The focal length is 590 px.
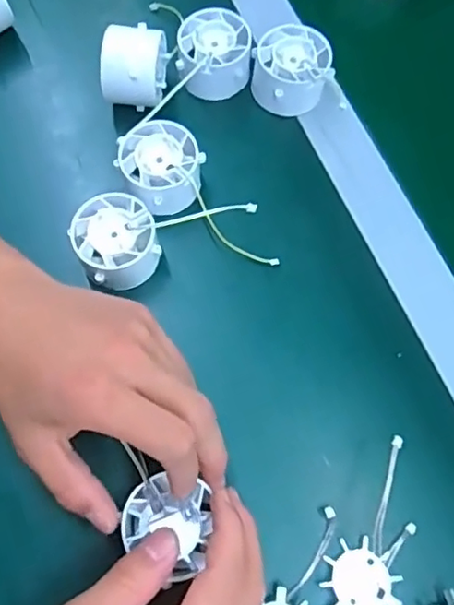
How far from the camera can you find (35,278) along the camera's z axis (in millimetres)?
314

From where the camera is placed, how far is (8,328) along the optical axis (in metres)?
0.287

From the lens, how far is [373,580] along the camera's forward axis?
0.318m

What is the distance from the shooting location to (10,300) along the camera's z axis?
298 millimetres

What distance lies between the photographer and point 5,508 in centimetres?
32.0

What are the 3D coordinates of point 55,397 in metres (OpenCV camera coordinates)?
(-0.078, 0.043, 0.271)

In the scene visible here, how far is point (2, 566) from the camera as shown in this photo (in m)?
0.312

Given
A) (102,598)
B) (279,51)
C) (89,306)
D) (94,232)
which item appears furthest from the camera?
(279,51)

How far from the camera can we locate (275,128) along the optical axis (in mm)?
417

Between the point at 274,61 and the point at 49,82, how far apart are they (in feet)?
0.545

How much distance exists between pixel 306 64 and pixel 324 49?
20mm

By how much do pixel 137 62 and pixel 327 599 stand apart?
1.072 ft

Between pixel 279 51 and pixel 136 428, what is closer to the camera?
pixel 136 428

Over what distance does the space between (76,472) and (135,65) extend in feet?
0.806

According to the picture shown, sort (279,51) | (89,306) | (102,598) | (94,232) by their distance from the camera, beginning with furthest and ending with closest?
(279,51)
(94,232)
(89,306)
(102,598)

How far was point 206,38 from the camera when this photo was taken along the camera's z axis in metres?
0.390

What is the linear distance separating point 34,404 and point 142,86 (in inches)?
8.51

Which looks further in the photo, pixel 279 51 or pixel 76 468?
pixel 279 51

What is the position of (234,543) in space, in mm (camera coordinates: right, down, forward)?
(3, 108, 276)

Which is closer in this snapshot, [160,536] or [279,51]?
[160,536]

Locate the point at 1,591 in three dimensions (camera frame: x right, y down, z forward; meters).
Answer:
(-0.115, 0.146, 0.308)

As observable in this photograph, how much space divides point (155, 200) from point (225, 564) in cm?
20.4

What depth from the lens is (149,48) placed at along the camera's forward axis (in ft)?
1.212
